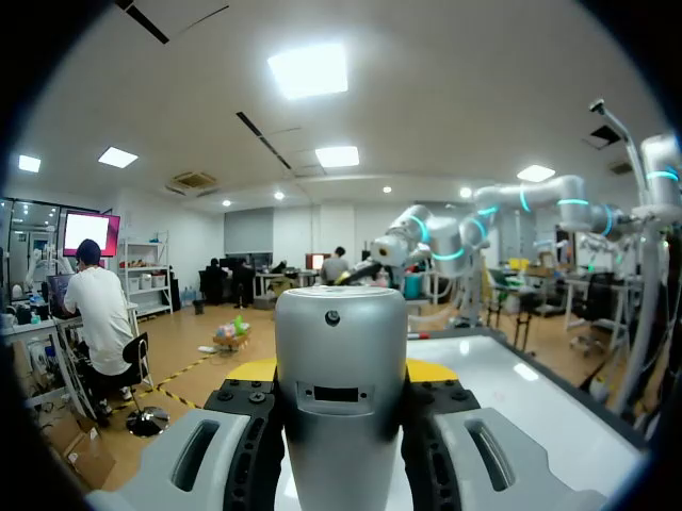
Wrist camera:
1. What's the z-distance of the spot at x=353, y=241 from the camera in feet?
16.5 feet
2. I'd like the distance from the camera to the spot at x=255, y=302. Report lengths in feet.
15.1 feet
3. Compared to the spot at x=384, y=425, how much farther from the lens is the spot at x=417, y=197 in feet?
15.8 feet
